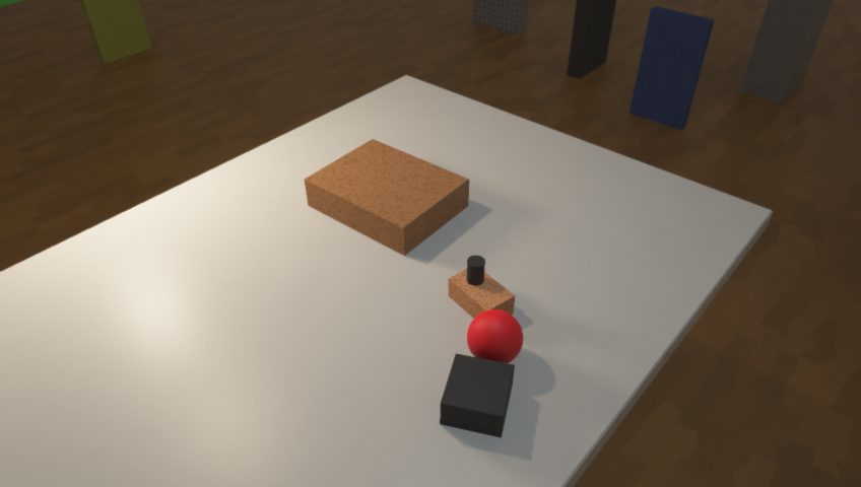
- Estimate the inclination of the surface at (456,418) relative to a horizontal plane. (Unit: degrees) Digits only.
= 90
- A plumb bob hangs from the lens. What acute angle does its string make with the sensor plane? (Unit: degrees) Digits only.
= 39
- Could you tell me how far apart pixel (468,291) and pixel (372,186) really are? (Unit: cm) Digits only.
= 21.7
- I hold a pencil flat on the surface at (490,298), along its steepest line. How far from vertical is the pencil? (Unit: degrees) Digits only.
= 90
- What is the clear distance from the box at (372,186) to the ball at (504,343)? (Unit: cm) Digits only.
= 16.0
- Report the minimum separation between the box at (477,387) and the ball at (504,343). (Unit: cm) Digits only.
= 0.5
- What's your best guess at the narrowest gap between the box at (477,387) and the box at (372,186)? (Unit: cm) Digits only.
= 19.3
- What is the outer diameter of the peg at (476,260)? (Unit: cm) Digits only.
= 2.0
